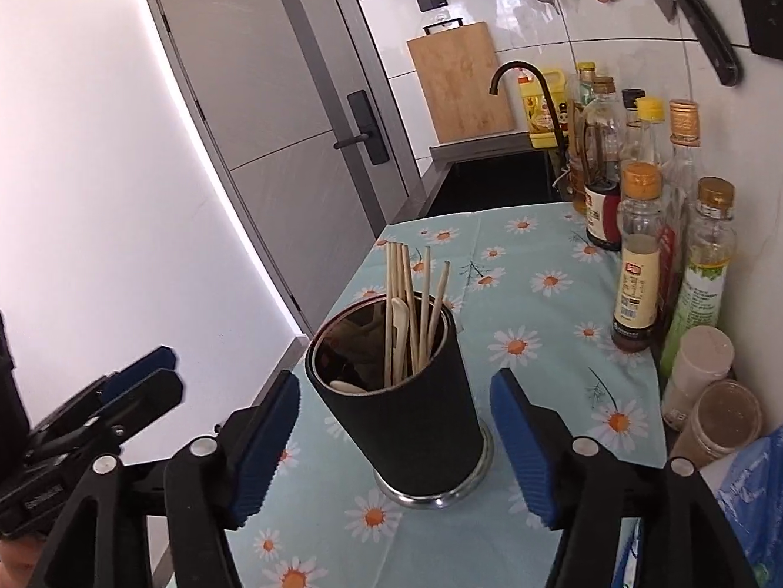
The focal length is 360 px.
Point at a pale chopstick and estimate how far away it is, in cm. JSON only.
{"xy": [433, 327], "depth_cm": 24.9}
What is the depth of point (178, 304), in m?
1.358
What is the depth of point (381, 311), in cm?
28.5
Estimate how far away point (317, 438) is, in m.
0.381
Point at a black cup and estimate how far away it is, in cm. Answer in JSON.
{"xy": [417, 431], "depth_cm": 22.2}
